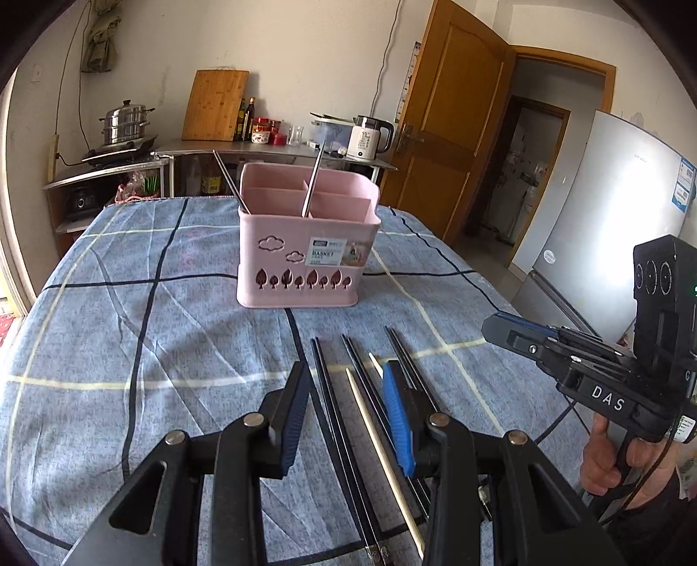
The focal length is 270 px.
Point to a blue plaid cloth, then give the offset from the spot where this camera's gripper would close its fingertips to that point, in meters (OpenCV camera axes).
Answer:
[131,348], offset (-0.205, 0.013, 0.064)

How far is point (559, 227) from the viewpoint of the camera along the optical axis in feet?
2.472

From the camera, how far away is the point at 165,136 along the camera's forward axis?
1.054 meters

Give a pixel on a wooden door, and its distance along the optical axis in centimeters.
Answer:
(449,131), 131.7 centimeters

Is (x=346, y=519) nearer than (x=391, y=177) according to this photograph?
Yes

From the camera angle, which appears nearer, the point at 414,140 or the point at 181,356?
the point at 181,356

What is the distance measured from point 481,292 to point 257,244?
1.229ft

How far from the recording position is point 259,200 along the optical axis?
0.846 ft

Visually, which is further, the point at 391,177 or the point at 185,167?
the point at 391,177

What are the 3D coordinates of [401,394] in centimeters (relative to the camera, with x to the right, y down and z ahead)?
(2.0, 3.4, 9.0)

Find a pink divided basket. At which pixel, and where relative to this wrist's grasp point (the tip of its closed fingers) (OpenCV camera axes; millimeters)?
(305, 253), offset (-39, -82, 138)

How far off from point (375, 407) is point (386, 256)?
28.1 cm

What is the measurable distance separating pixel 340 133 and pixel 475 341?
1363mm

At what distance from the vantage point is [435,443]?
0.223ft

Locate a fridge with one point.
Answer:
(610, 218)

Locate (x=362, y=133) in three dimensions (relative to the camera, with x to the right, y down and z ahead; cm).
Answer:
(8.6, -80.4, 111.8)

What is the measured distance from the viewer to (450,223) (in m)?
1.825

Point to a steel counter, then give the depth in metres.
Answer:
(262, 150), 1.058 metres

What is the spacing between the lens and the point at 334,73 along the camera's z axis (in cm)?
118.1

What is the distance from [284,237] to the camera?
9.83 inches

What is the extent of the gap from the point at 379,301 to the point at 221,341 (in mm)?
199

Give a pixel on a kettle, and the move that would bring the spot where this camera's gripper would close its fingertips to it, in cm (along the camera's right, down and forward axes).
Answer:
(368,137), offset (11.8, -82.0, 99.8)

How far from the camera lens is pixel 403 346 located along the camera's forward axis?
0.951 ft
